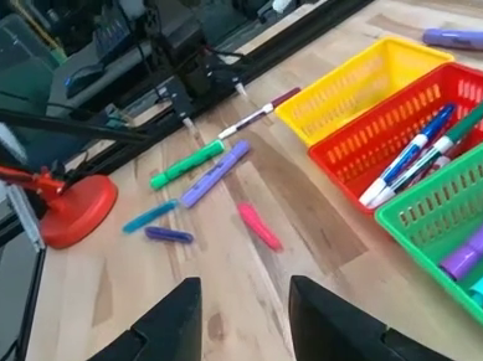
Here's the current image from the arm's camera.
Operator: Give the distance from the end effector fingertips to the blue marker at <433, 125>. (in millimetres) No need to be exact.
Robot: It's 341 millimeters.
Operator: Along the approach vector, what's the offset from the TCP to the green basket at <436, 212>? (in millimetres) No need to be exact.
Robot: It's 186 millimeters.
Operator: The green basket at <436, 212> is on the left or the right of the end effector?
Robot: Easy: right.
Operator: How far left/right must the TCP travel to sit in line with the red basket at <354, 154>? (in millimetres) No need to be exact.
Robot: Close to 129 millimeters to the right.
Operator: Measured only along the gripper's pointing direction, how far away from the fingertips is the red basket at <354, 154>? (in millimetres) No need to be exact.
Robot: The red basket at <354, 154> is 293 millimeters ahead.
